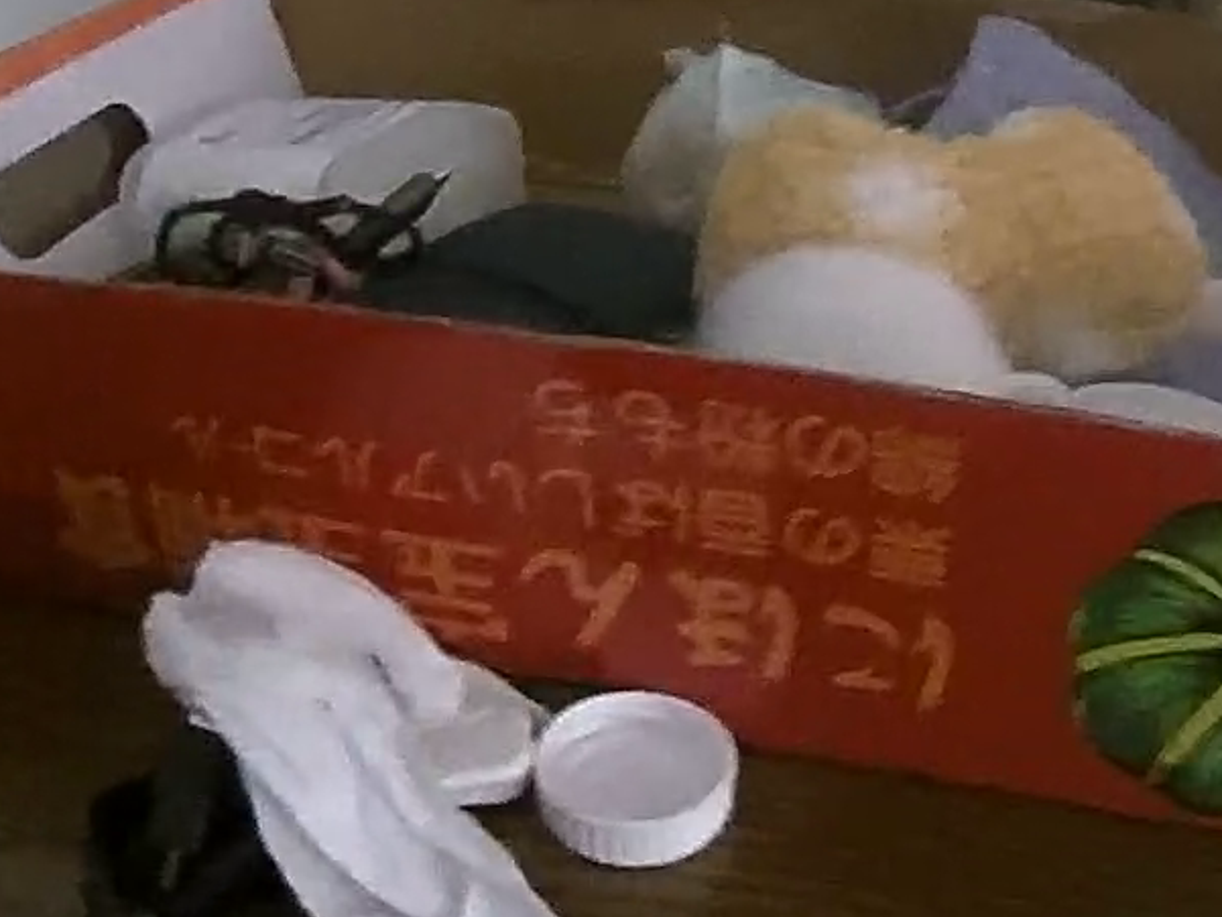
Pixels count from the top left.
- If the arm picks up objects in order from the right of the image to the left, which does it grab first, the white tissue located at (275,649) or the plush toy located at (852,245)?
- The plush toy.
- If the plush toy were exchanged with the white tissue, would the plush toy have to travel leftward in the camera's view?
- Yes.
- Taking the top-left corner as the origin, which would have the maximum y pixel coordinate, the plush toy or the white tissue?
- The white tissue.
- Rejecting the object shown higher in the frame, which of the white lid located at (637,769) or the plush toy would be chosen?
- The white lid.
